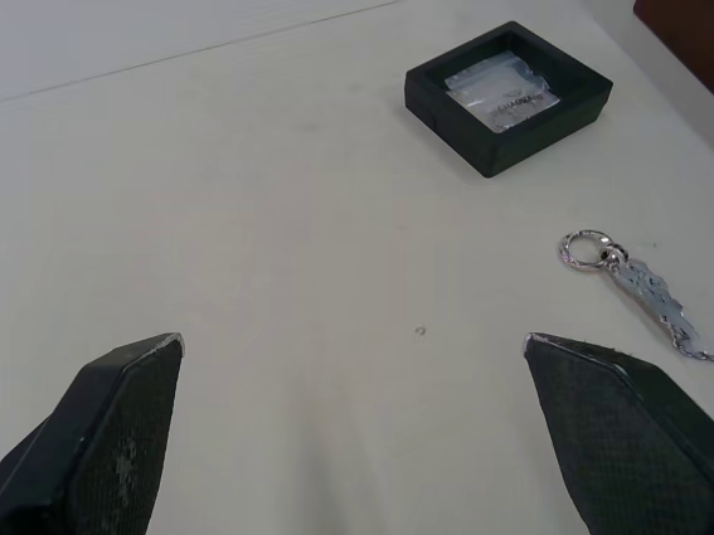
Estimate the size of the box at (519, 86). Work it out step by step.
Physical span ≈ 7.0 cm
Edge pixels: (436, 132), (571, 58)
Apparent span = √((571 − 436)² + (132 − 58)²) = 154 px
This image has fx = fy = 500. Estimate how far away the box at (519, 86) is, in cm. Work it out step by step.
Depth = focal length × physical span ÷ apparent span = 500 × 7.0 ÷ 154 = 22.7 cm
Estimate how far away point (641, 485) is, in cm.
6.6
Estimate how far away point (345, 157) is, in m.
0.245
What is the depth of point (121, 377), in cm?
7.2
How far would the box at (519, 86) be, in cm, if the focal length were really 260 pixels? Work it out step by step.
Depth = focal length × physical span ÷ apparent span = 260 × 7.0 ÷ 154 = 11.8 cm
